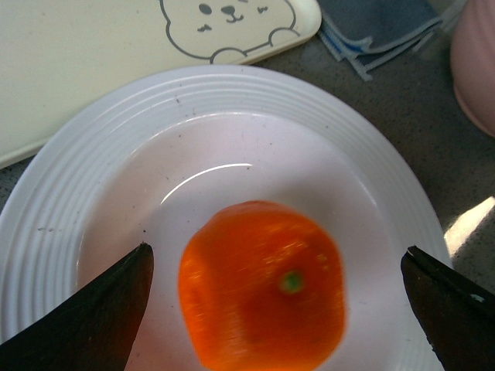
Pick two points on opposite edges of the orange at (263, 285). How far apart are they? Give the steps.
True size: about 6.4 cm
Edge pixels: (179, 285), (343, 285)
Apparent size = 343 - 179 = 164 px
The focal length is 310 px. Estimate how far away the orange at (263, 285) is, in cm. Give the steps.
Depth = focal length * true size / apparent size = 310 * 6.4 / 164 = 12.1 cm
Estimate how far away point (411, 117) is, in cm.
25.2
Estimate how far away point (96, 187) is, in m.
0.139
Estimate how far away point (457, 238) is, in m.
0.221
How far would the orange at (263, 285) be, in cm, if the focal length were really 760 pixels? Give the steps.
Depth = focal length * true size / apparent size = 760 * 6.4 / 164 = 29.7 cm
